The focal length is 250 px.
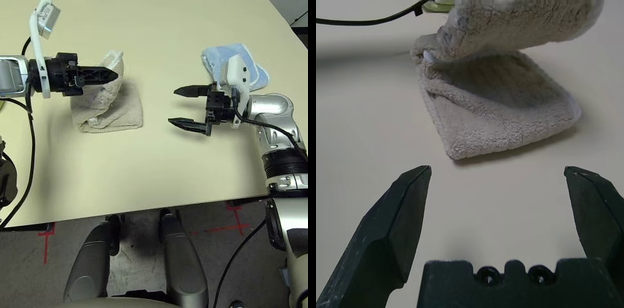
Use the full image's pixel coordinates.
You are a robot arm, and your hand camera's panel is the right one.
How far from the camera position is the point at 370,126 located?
0.767 feet

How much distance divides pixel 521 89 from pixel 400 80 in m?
0.138

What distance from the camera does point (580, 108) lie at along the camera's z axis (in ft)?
0.946

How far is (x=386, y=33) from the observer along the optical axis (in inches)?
14.53

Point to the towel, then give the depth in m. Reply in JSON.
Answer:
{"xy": [506, 109], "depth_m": 0.249}

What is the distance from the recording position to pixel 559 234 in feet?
0.581

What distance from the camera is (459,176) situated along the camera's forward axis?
8.06 inches

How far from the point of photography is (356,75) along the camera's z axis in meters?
0.289

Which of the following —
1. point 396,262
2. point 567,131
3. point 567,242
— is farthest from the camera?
point 567,131

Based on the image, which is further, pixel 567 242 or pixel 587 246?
pixel 567 242

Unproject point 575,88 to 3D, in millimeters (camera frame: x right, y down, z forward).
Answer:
(133, -82, 315)

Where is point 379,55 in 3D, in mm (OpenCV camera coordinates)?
(-118, -129, 326)

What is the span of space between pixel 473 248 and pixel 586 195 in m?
0.091

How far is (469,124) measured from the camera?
23.8cm

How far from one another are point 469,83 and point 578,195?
0.195 metres

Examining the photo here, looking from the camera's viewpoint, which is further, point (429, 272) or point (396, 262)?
point (396, 262)

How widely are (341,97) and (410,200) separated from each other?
21.1 centimetres

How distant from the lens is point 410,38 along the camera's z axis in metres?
0.365
